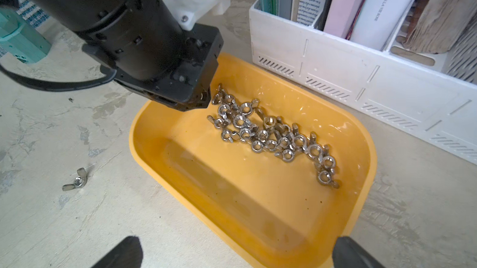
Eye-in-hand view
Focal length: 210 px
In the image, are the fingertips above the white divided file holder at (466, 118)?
no
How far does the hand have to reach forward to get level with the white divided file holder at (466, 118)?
~12.8 cm
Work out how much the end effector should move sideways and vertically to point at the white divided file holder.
right by 22.8 cm, up by 0.8 cm
